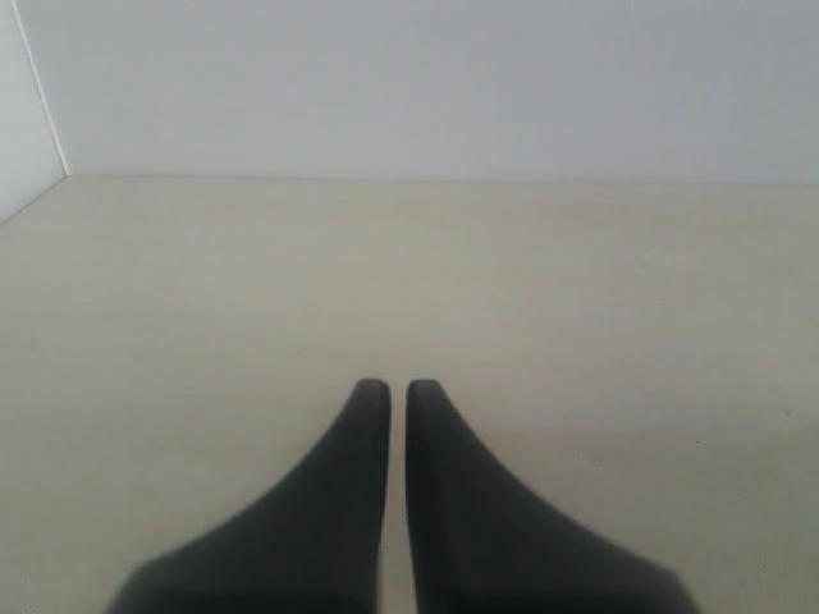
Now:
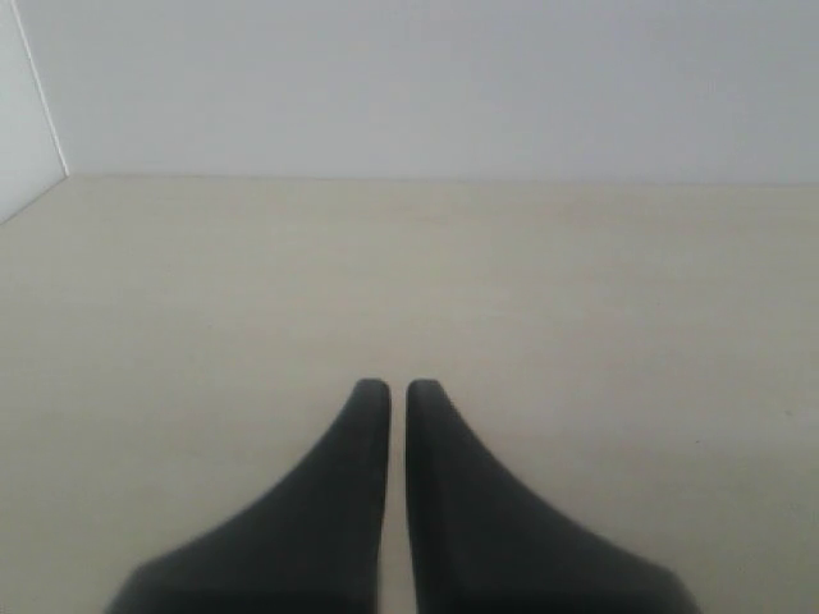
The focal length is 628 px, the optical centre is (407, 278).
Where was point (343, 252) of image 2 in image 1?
[343, 252]
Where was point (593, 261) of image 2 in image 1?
[592, 260]
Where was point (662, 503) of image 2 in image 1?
[661, 502]
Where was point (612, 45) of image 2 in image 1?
[612, 44]
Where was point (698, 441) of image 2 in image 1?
[697, 441]
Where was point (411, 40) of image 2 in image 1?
[411, 39]
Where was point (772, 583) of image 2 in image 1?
[771, 583]
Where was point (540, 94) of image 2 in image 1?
[540, 93]
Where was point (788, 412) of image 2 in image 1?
[788, 411]
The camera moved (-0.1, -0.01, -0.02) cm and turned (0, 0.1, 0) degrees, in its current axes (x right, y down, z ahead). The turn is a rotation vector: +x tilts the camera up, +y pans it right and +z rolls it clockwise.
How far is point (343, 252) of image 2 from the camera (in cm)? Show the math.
Match in image 1: (343, 252)
Lens distortion: small
Corrected for the turn = (343, 252) rotated by (0, -0.1, 0) degrees = (342, 252)
Disparity in x = 342 − 343 = -1 px, too small to triangulate
Depth ≈ 56.8 cm
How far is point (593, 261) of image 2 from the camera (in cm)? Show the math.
Match in image 1: (592, 260)
Lens distortion: small
Corrected for the turn = (592, 260) rotated by (0, -0.1, 0) degrees = (591, 260)
Disparity in x = 591 − 593 = -2 px, too small to triangulate
Depth ≈ 54.0 cm
